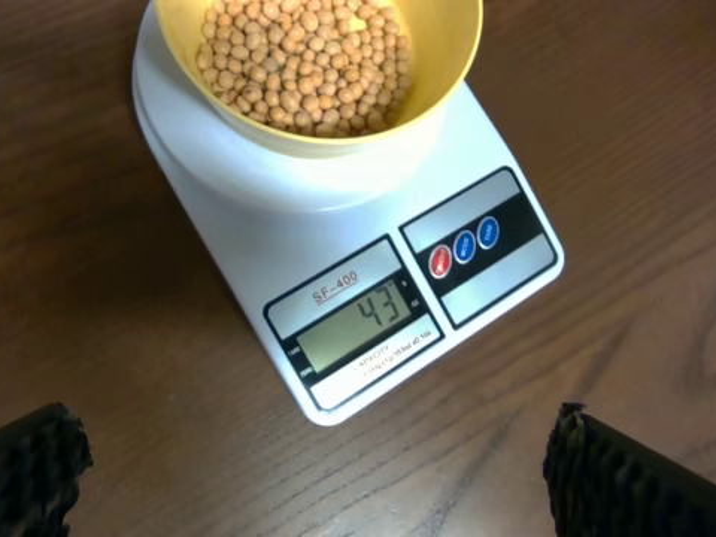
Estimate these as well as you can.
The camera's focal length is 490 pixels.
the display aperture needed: 1.8 cm
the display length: 5.1 cm
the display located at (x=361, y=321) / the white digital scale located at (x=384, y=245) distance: 3.6 cm
